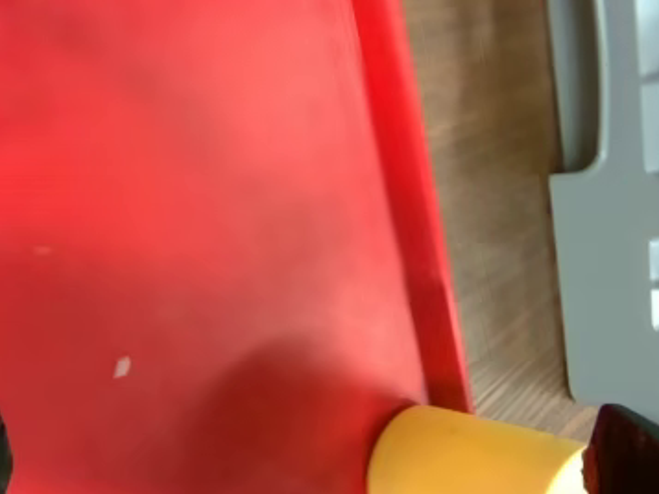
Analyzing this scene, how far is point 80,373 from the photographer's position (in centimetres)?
18.2

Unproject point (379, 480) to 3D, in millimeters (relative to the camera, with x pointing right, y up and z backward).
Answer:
(21, -102, -266)

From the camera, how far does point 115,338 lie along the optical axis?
0.616 ft

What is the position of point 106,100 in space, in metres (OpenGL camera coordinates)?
(-0.068, 0.045, -0.177)

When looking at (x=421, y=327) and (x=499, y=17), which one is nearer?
(x=421, y=327)

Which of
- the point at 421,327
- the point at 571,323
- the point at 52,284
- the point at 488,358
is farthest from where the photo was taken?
the point at 571,323

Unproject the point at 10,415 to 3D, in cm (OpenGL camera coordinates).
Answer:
(-9.2, -4.9, -16.9)

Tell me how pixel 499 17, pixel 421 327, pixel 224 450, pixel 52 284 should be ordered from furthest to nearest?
1. pixel 499 17
2. pixel 421 327
3. pixel 224 450
4. pixel 52 284

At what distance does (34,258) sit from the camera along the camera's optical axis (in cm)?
16.9

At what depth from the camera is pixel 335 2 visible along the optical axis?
0.232 metres

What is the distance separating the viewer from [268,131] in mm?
218

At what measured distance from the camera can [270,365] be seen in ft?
0.759

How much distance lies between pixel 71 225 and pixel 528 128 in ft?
0.852

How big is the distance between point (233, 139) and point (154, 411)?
0.318 ft

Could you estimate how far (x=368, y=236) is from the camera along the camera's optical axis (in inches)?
10.23

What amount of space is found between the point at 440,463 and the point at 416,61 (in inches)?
6.84

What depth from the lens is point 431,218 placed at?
0.265 m

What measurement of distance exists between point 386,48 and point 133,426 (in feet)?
0.559

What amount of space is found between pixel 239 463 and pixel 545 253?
0.232 metres

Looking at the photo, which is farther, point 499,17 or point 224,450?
point 499,17

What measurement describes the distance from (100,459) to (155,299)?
0.175ft

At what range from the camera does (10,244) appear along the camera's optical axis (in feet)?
0.538
